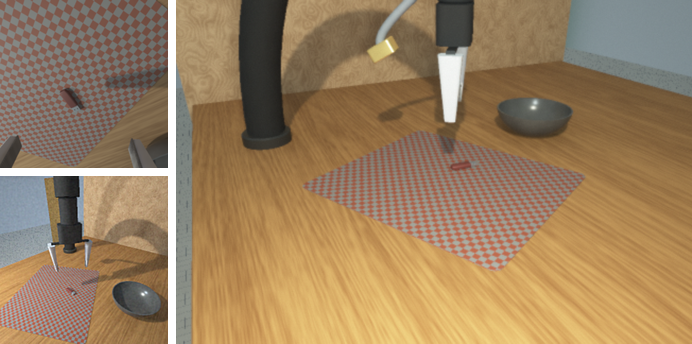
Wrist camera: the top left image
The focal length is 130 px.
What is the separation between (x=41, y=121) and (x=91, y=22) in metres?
0.19

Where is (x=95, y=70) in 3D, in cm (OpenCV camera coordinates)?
(1.7, -1.9, 18.9)

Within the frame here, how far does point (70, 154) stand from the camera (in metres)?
0.29

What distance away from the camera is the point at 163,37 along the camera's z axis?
0.16m

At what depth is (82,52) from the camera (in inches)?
6.94

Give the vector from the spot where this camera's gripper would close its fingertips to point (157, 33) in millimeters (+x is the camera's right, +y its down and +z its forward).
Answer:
(99, -118, 38)

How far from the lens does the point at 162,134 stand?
253mm

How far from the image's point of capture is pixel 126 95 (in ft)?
0.68

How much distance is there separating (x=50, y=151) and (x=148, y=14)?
11.90 inches

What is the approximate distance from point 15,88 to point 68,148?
166 mm

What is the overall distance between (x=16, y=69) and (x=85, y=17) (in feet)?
0.39

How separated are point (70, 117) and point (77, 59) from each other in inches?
4.28

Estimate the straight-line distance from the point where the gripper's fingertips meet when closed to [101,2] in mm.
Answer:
151

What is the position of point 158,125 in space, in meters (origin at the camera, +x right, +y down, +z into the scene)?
(0.138, 0.078, 0.242)

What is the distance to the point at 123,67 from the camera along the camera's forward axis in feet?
0.61

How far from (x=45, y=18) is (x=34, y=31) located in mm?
22

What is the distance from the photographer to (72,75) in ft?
0.64

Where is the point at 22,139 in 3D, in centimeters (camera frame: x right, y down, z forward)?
(-12.4, 11.3, 27.0)

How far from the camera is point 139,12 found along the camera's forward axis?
151 millimetres

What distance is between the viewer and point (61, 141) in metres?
0.27
